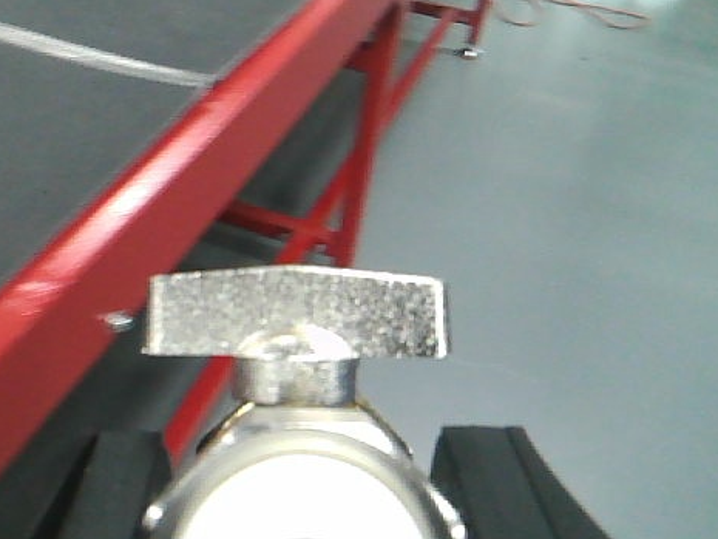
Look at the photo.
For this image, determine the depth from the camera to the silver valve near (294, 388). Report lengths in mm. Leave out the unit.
120
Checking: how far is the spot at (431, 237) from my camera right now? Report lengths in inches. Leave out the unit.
82.1
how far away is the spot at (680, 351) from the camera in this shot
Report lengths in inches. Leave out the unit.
75.9
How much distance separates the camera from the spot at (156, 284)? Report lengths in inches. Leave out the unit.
5.5
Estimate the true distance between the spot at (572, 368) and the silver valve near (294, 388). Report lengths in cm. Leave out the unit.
176.6
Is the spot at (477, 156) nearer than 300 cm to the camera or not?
yes
